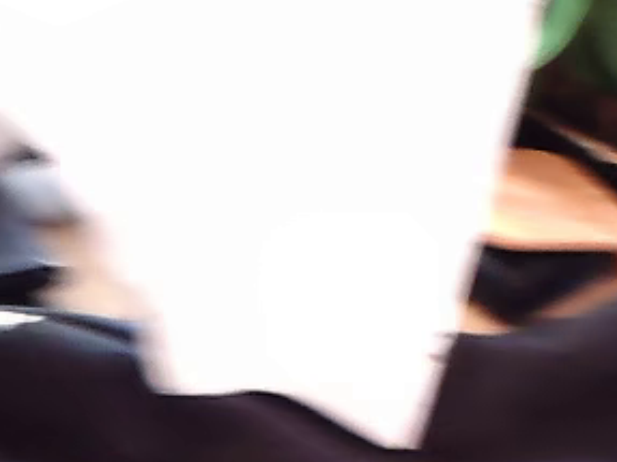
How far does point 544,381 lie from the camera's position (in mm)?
364

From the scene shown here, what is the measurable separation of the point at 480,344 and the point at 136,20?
0.616 ft

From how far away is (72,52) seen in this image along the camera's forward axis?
0.825ft

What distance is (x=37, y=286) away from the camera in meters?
0.390

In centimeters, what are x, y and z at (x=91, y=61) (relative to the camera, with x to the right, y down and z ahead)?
(-5.6, -4.4, 25.5)

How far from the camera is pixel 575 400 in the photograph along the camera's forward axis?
0.363 meters

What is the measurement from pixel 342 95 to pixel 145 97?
0.213 ft

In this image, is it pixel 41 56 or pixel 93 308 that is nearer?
pixel 41 56

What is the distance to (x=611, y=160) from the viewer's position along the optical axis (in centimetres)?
47.9

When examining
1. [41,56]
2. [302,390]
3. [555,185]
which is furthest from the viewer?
[555,185]

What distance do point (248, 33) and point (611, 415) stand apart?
0.200 metres

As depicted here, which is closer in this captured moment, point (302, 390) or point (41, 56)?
point (41, 56)

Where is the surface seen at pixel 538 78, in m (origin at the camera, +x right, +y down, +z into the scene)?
(0.117, -0.077, 0.494)

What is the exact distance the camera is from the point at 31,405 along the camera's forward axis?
31.2 cm

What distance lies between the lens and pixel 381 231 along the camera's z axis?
0.320 meters

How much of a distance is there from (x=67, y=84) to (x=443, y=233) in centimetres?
13.6

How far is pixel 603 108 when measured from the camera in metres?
0.504

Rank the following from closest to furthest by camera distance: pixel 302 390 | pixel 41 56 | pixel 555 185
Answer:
pixel 41 56 → pixel 302 390 → pixel 555 185

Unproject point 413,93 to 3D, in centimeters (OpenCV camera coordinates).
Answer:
(3.4, -4.4, 31.1)

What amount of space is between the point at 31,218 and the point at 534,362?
0.225m

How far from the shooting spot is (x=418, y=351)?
0.333m

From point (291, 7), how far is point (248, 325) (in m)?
0.103
